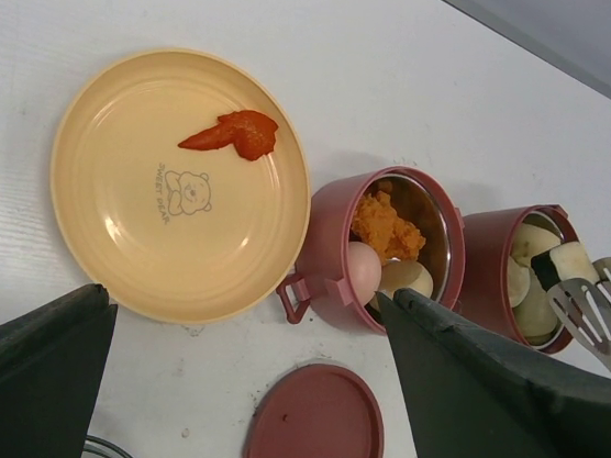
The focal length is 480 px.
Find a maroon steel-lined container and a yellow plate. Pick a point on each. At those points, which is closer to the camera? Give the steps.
Maroon steel-lined container: pixel (482, 306), depth ≈ 42.4 cm
Yellow plate: pixel (181, 220), depth ≈ 36.0 cm
Comparison: 36.0 < 42.4
Closer to the camera: yellow plate
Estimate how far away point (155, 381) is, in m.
0.348
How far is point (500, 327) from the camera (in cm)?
42.5
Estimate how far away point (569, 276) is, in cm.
40.2
